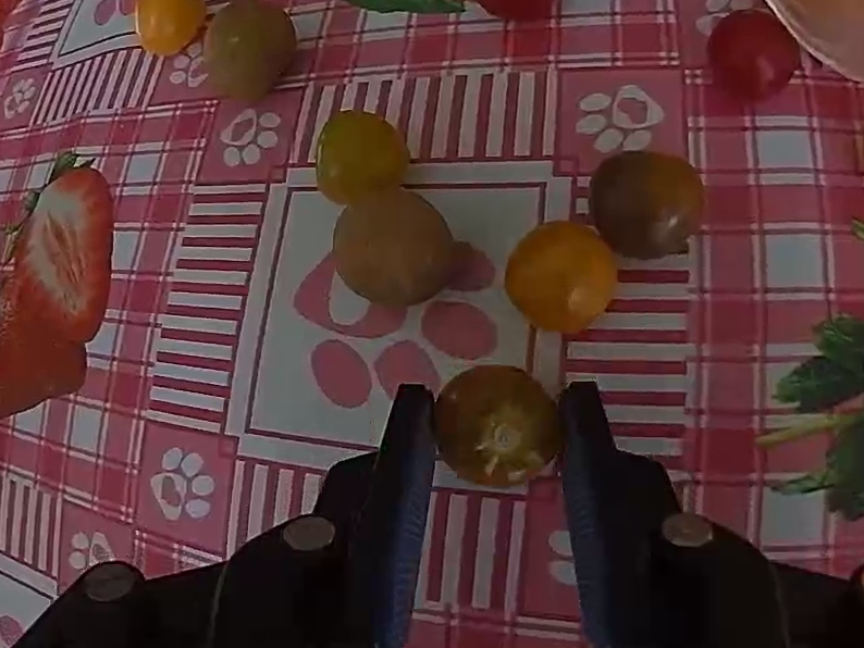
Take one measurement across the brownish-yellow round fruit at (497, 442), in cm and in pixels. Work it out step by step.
Physical size: about 2.2 cm
Edges: (497, 365), (497, 486)
Apparent size = 486 - 365 = 121 px
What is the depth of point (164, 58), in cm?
19.2
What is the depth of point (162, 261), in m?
0.164
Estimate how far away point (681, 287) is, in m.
0.132
